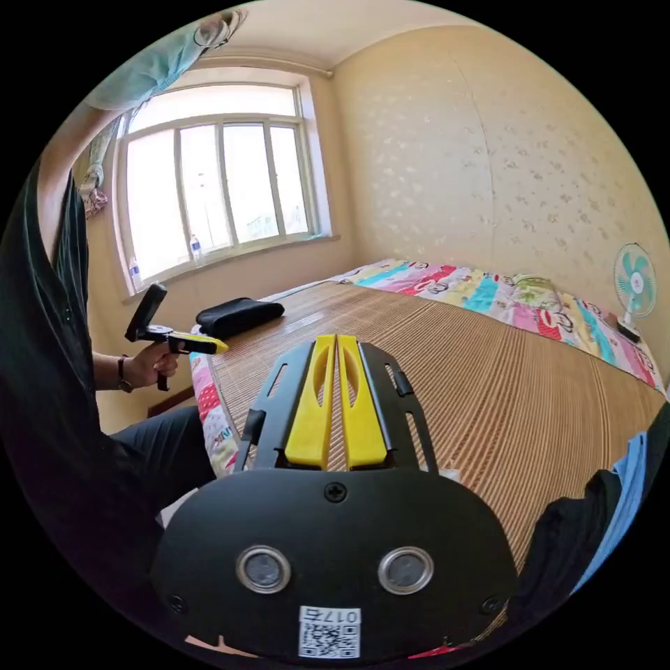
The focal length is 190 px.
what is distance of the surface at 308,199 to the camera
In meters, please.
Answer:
Roughly 1.939 meters.
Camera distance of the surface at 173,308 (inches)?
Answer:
The camera is 53.5 inches from the surface at 173,308.
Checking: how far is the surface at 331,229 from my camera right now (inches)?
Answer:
It's 79.6 inches away.
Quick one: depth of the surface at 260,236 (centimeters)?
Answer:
The surface at 260,236 sits about 181.6 centimeters away.
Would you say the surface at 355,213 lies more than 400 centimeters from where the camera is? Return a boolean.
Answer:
False
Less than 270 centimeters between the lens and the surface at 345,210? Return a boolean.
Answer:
True
